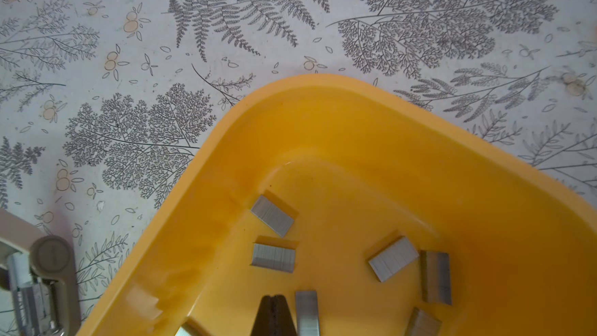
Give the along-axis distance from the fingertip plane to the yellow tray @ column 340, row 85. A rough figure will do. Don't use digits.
Four centimetres
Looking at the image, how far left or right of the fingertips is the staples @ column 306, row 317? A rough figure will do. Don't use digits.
Two centimetres to the right
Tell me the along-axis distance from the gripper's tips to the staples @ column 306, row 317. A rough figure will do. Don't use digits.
Two centimetres
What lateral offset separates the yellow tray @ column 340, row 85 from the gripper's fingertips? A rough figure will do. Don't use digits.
Three centimetres to the right
